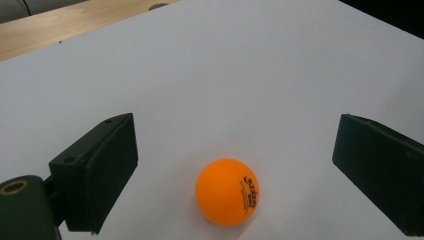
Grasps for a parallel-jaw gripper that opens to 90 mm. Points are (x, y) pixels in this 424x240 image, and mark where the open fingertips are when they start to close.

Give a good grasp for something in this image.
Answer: [[184, 173], [264, 223]]

